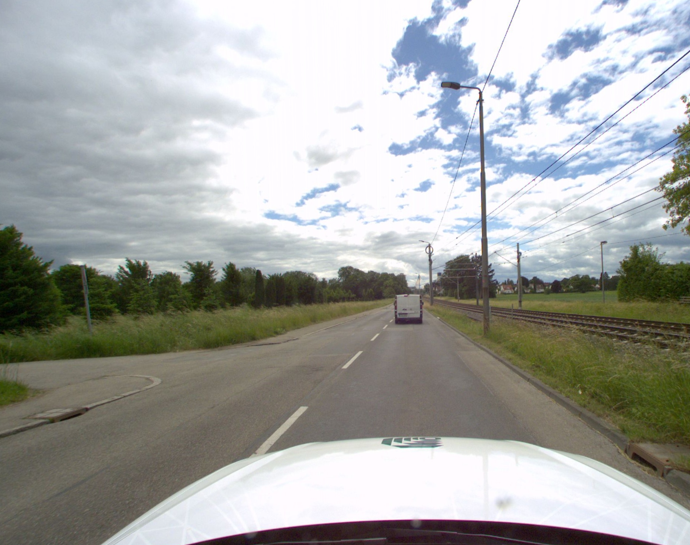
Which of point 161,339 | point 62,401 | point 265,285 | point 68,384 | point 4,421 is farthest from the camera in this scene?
point 265,285

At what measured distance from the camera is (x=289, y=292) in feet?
148

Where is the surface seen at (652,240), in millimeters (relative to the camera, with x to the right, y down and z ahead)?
(28901, -3090, 30066)

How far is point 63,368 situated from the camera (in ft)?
35.8

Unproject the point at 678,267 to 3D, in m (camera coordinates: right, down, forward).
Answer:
(28.25, -0.60, 26.59)

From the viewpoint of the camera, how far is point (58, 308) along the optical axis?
1686 centimetres

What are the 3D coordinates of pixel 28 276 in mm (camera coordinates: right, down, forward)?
(-11844, 250, 16280)

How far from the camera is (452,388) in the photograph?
19.9 ft

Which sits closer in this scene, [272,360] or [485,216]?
[272,360]

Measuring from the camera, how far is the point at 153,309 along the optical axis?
23026 mm

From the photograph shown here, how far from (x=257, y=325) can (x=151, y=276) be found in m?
14.5

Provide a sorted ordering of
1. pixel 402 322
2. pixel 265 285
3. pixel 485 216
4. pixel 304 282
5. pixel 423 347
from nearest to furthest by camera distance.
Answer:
pixel 423 347 → pixel 485 216 → pixel 402 322 → pixel 265 285 → pixel 304 282

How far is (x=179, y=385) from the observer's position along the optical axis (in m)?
8.11

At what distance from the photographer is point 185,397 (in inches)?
268

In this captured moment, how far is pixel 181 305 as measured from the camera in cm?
2460

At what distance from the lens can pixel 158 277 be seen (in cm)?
3500

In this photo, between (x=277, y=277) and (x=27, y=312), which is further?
(x=277, y=277)

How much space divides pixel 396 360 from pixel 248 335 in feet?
31.6

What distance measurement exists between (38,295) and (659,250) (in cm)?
4336

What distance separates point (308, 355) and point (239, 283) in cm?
2352

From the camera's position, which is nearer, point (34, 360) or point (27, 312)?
point (34, 360)

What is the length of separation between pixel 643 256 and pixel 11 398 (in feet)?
133

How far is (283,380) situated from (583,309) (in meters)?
29.7
